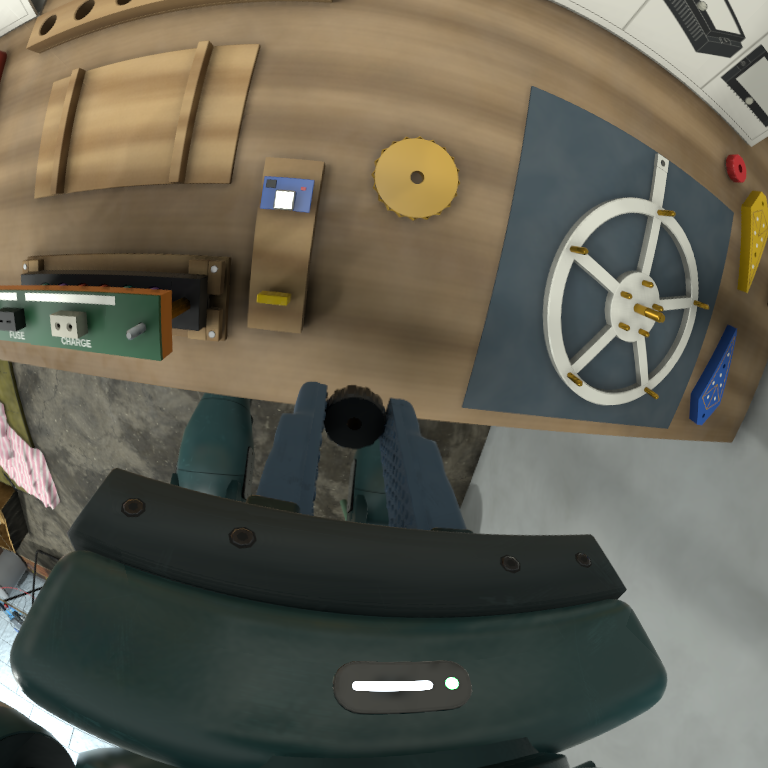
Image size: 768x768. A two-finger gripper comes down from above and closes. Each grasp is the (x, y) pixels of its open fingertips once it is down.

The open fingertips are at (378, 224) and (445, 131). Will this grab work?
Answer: Yes

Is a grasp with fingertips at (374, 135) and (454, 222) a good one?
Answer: Yes

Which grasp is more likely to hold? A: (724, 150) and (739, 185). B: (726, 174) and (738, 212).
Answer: A

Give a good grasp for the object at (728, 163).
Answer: [[727, 144], [735, 192]]

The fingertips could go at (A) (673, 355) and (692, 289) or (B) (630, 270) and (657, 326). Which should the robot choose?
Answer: B

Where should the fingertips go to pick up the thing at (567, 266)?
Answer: [[631, 345], [652, 269]]

